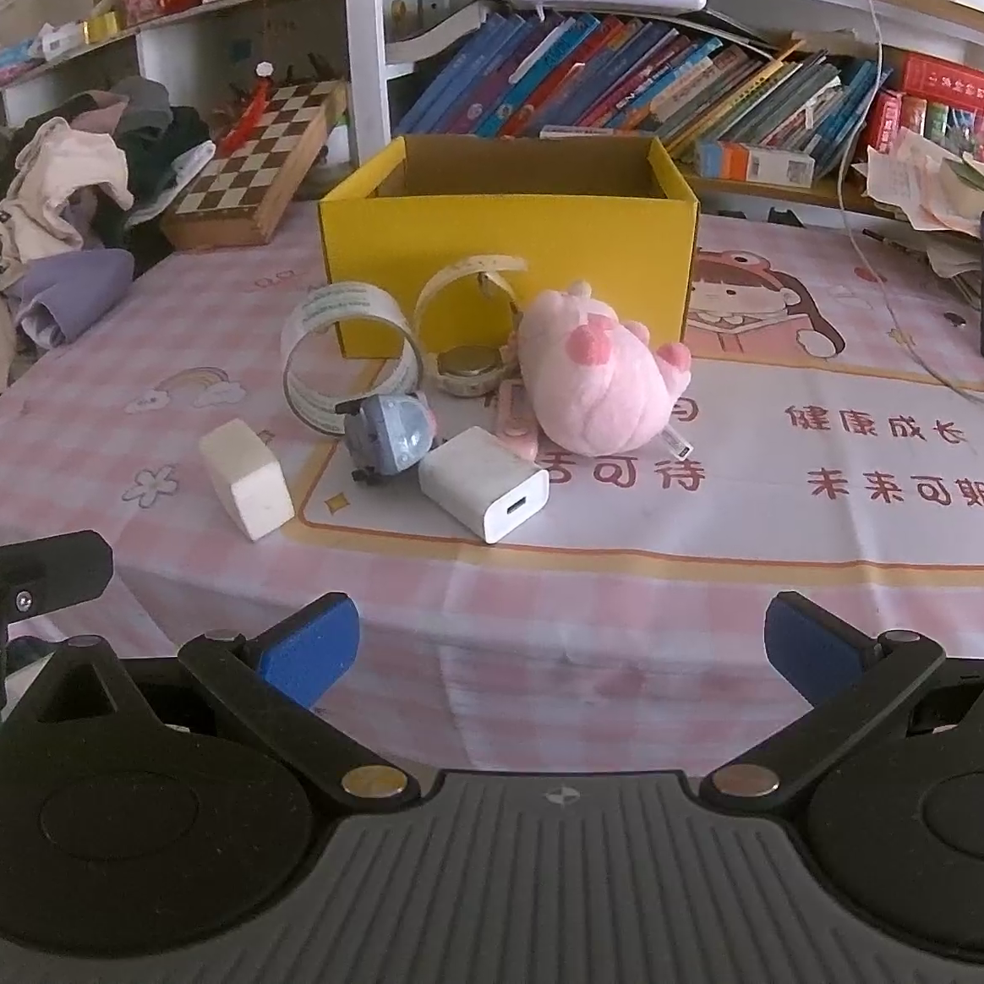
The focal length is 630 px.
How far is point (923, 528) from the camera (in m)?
0.31
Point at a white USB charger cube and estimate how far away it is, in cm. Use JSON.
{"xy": [483, 496], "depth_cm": 29.3}
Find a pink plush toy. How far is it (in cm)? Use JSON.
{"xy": [600, 376], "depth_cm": 30.8}
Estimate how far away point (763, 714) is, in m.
0.27
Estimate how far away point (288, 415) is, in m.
0.38
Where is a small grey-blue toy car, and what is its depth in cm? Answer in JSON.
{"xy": [390, 437], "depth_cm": 29.6}
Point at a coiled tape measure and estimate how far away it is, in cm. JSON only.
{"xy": [469, 325], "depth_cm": 41.5}
